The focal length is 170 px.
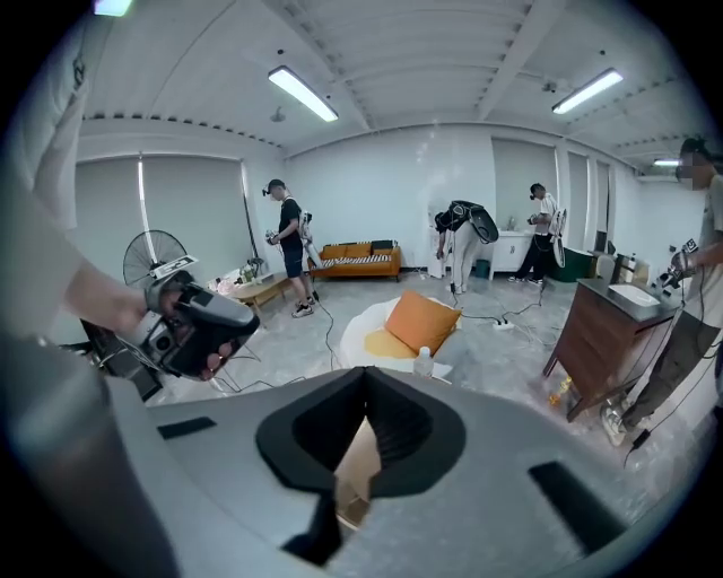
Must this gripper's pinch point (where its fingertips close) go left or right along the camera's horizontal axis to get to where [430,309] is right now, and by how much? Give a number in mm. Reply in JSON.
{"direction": "right", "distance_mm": 500}

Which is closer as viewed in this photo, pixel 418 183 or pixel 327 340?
pixel 327 340

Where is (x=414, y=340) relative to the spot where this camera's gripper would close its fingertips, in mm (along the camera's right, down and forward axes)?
(365, 335, 1049)

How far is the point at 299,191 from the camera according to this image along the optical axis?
3411mm

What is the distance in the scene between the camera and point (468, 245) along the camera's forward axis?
2.029 m

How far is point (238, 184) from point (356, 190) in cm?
227.9

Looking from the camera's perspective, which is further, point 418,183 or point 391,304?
point 418,183

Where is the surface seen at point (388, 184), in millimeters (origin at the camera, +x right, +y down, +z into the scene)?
(454, -1893, 2887)

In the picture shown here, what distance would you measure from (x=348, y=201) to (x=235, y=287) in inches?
104.16

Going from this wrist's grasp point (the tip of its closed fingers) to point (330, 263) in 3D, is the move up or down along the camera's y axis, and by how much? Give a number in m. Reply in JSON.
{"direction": "up", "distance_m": 0.490}

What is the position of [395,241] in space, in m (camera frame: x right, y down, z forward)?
(0.637, -0.889, 3.268)

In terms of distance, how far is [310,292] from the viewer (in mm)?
2507

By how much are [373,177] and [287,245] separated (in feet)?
6.965

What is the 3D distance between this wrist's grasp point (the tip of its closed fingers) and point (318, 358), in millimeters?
1571

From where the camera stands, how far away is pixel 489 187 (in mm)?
2353

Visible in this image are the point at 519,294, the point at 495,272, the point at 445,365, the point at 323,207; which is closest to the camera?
the point at 445,365

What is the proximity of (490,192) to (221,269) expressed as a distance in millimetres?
4857

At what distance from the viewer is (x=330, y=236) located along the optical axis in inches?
143.74

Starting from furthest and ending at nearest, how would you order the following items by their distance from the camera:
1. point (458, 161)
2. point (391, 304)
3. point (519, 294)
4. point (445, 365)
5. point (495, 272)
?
point (495, 272)
point (458, 161)
point (519, 294)
point (391, 304)
point (445, 365)

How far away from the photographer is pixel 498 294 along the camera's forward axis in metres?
2.070

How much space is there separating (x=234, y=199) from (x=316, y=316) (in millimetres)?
2667

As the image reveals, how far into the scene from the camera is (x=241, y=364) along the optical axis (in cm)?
143.6

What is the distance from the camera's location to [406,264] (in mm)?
3395

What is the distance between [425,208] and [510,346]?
2.572 metres

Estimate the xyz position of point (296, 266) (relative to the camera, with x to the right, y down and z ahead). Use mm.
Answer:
(-867, -246, 2112)

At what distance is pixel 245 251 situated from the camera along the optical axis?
2.885 metres

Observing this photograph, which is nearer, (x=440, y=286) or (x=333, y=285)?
(x=440, y=286)
